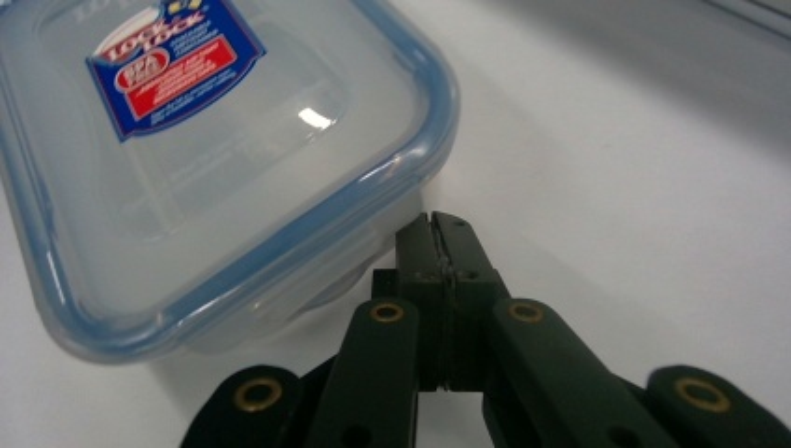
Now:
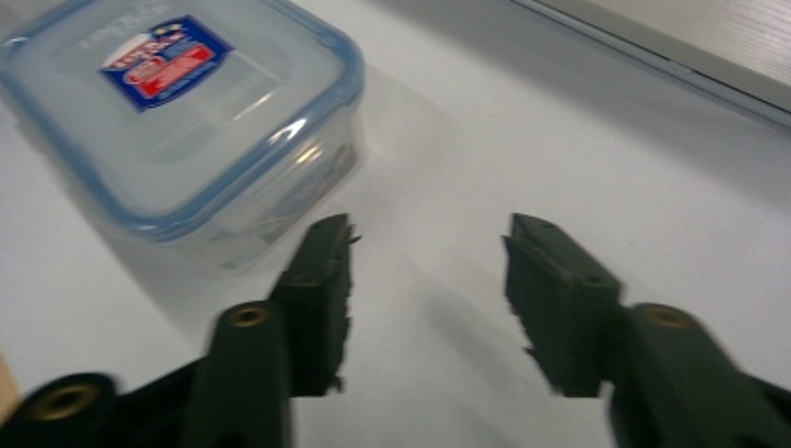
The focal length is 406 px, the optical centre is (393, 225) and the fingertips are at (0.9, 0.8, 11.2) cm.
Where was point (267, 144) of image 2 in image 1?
[293, 231]
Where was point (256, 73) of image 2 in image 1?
[292, 101]
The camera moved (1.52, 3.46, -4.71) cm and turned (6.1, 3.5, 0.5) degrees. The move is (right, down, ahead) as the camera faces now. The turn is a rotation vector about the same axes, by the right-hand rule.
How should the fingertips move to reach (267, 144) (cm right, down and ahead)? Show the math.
Match in image 1: (293, 231)
Lens distortion: small
Without the rotation = (293, 231) rotated by (-6.1, -3.5, -0.5) degrees = (266, 276)
Disparity in y = 276 − 144 = 132 px
Pixels from centre = 276 − 225 = 51 px
Depth = (focal length × move down − pixels from centre × move ahead) ÷ disparity = (406 × 3.46 − 51 × (-4.71)) ÷ 132 = (1404.76 − (-240.21)) ÷ 132 = 1644.97 ÷ 132 = 12.5 cm
Right of the camera = (x − centre x) × depth ÷ focal length = (267 − 393) × 12.5 ÷ 406 = -3.9 cm
Down from the camera = (y − centre y) × depth ÷ focal length = (144 − 225) × 12.5 ÷ 406 = -2.5 cm
From the fingertips = (right, down, depth) − fingertips = (-3.9, -2.5, 12.5) − (0.9, 0.8, 11.2) = (-4.8, -3.3, 1.3) cm
Between the fingers? no
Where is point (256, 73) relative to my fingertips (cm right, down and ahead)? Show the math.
Match in image 1: (292, 101)
Lens distortion: small
Without the rotation = (292, 101) rotated by (-6.1, -3.5, -0.5) degrees = (267, 146)
Disparity in y = 146 − 73 = 73 px
Pixels from centre = 146 − 225 = -79 px
Depth = (focal length × move down − pixels from centre × move ahead) ÷ disparity = (406 × 3.46 − (-79) × (-4.71)) ÷ 73 = (1404.76 − 372.09) ÷ 73 = 1032.67 ÷ 73 = 14.1 cm
Right of the camera = (x − centre x) × depth ÷ focal length = (256 − 393) × 14.1 ÷ 406 = -4.8 cm
Down from the camera = (y − centre y) × depth ÷ focal length = (73 − 225) × 14.1 ÷ 406 = -5.3 cm
From the fingertips = (right, down, depth) − fingertips = (-4.8, -5.3, 14.1) − (0.9, 0.8, 11.2) = (-5.7, -6.1, 2.9) cm
Between the fingers? no
